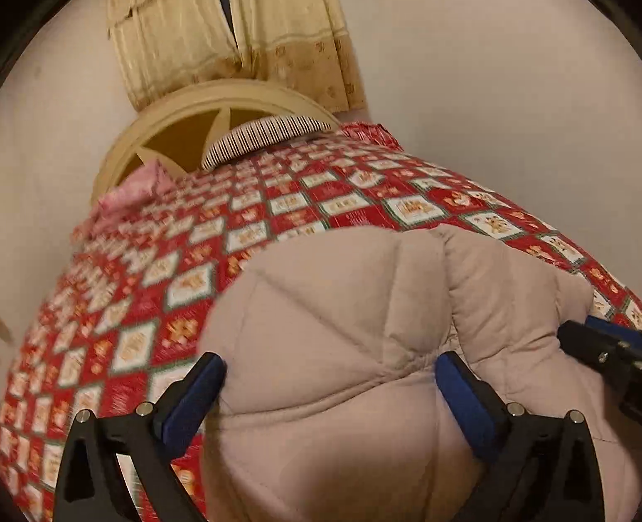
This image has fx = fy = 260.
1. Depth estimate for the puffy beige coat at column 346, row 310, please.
9.4 cm.
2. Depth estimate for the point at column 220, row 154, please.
105.4 cm.
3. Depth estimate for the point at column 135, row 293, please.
36.4 cm.
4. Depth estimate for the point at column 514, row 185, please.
101.5 cm.
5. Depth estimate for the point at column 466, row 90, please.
101.7 cm.
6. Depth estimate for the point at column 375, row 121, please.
151.4 cm.
